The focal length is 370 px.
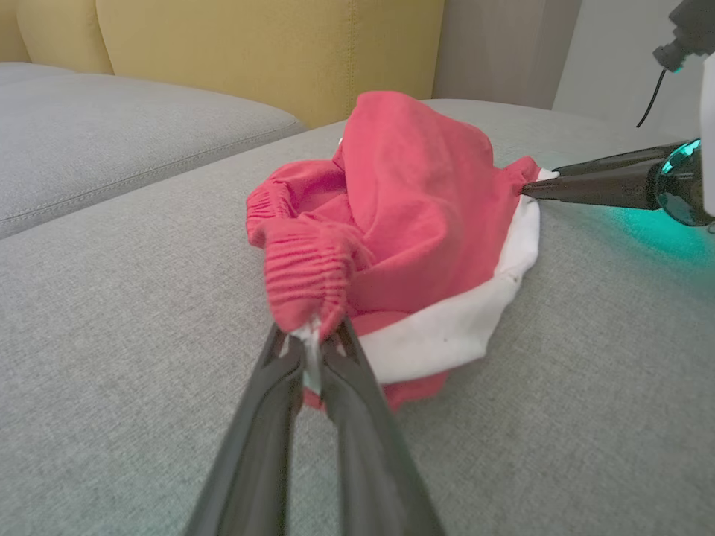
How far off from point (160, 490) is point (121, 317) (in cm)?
9.4

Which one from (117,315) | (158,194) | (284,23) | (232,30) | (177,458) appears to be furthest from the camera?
(232,30)

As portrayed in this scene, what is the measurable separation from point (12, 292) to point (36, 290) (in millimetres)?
16

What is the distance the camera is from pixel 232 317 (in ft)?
0.56

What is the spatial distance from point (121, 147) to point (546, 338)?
1.815 ft

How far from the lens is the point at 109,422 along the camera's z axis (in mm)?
124

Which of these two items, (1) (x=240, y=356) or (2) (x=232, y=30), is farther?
(2) (x=232, y=30)

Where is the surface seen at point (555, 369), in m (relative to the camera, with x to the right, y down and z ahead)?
(0.090, 0.047, 0.174)

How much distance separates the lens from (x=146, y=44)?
997mm

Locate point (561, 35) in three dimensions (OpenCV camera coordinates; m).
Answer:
(0.438, -0.501, 0.840)

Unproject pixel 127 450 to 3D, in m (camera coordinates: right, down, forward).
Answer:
(-0.082, 0.065, 0.117)

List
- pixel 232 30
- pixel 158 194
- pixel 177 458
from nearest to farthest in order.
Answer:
pixel 177 458 → pixel 158 194 → pixel 232 30

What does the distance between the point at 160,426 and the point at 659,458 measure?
0.19m

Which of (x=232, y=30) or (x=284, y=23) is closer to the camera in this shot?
(x=284, y=23)

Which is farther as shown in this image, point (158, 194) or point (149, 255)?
point (158, 194)

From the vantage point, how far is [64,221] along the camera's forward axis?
0.873 ft

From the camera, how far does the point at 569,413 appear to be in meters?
0.15

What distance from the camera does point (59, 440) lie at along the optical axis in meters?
0.12

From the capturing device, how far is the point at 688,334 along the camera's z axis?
0.650 ft

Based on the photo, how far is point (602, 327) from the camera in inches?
7.76

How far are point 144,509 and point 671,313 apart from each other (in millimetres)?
266

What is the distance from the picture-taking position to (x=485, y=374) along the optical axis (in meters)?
0.17

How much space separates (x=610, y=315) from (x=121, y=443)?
23.8 cm
